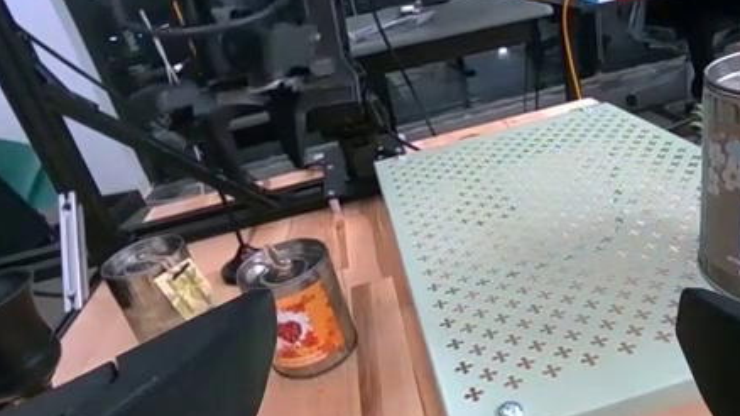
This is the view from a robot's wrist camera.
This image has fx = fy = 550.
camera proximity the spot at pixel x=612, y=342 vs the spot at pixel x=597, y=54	the spot at pixel x=612, y=342
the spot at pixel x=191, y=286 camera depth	52.9 centimeters
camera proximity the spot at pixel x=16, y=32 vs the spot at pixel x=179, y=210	the spot at pixel x=16, y=32
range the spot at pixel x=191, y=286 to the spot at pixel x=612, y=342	41.2 centimeters
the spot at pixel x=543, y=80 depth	336.9 centimeters
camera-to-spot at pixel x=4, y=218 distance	306.3 centimeters
